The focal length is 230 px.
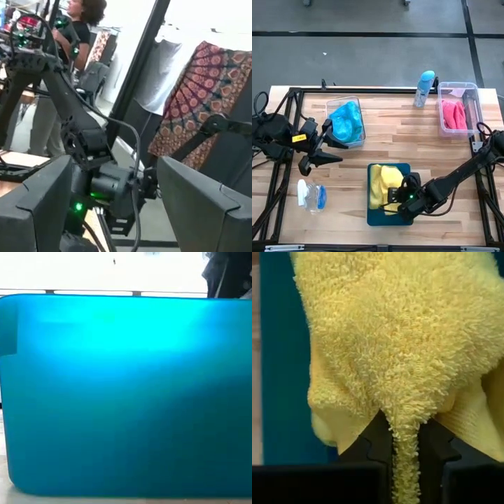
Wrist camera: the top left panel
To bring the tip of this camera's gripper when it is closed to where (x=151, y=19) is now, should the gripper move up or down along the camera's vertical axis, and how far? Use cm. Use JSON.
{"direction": "up", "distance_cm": 31.3}

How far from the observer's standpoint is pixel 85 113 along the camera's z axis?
43.5 cm

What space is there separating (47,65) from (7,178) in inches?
15.99

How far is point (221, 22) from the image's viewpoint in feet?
11.171

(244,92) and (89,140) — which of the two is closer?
(89,140)

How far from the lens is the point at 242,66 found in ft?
7.945

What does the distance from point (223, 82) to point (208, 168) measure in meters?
0.925

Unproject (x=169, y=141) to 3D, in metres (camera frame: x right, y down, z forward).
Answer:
(0.526, 0.195, 2.880)

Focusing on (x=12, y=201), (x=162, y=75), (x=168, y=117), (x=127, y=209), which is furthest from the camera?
(x=162, y=75)

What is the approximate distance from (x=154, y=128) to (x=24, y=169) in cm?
263.3

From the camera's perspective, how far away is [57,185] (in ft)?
0.247

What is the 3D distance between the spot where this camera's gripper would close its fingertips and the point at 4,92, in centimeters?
55.0

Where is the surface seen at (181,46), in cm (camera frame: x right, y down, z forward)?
(74.2, -107.7, 319.4)

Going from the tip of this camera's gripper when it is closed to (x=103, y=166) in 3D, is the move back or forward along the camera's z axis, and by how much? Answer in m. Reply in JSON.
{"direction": "forward", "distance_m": 0.289}

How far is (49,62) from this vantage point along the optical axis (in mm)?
457

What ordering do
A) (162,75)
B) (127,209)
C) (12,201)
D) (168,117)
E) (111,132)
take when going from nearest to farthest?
1. (12,201)
2. (127,209)
3. (111,132)
4. (168,117)
5. (162,75)

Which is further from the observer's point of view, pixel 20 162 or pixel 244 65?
pixel 244 65

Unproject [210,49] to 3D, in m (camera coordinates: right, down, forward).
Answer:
(0.943, -0.868, 2.704)

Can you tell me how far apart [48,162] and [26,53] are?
0.355 m

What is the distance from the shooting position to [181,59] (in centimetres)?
305.5

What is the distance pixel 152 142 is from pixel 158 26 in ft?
8.163

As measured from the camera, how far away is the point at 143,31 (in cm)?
65.1

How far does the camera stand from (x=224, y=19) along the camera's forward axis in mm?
3377

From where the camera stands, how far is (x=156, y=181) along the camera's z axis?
2.844 ft

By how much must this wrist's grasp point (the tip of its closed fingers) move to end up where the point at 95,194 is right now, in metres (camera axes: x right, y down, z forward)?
(-0.049, 0.099, 0.277)

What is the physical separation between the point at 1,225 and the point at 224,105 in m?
2.682
